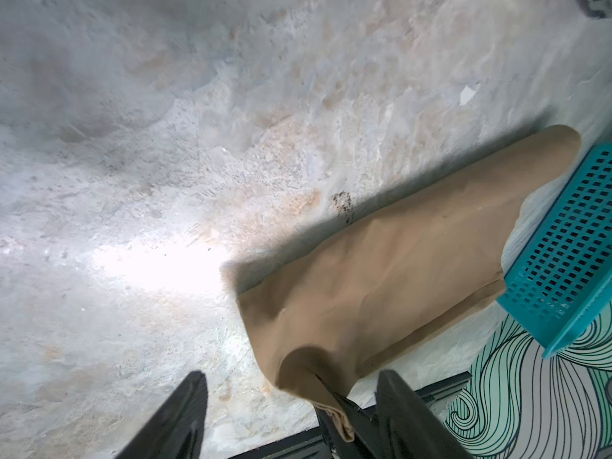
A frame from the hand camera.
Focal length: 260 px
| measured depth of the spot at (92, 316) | 135 millimetres |
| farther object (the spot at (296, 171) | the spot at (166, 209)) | The spot at (296, 171) |
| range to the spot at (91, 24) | 92 millimetres |
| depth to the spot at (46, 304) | 121 millimetres |
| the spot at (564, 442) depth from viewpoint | 590 millimetres |
